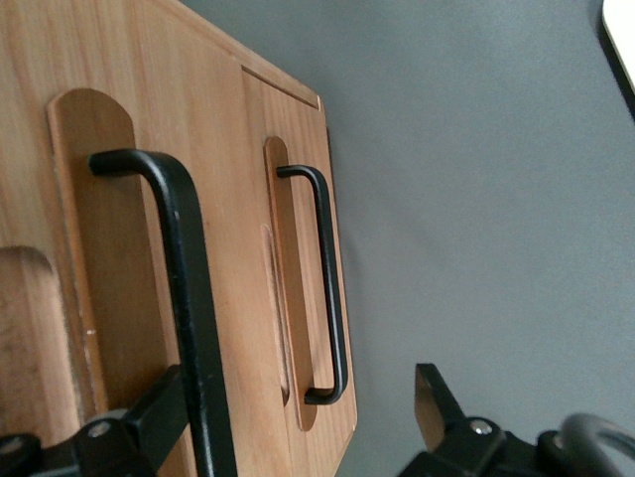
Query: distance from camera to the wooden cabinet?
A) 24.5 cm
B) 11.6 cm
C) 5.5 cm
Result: B) 11.6 cm
